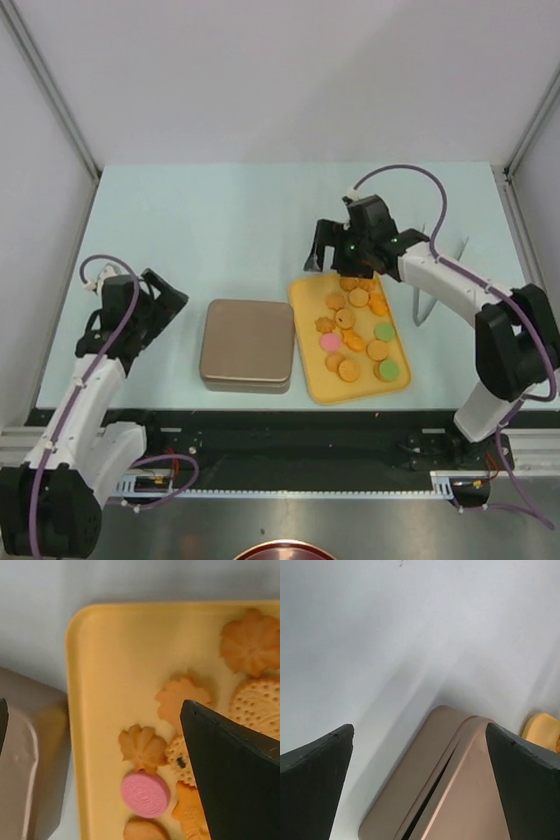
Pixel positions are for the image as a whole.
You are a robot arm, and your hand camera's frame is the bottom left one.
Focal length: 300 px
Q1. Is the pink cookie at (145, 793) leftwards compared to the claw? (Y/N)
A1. N

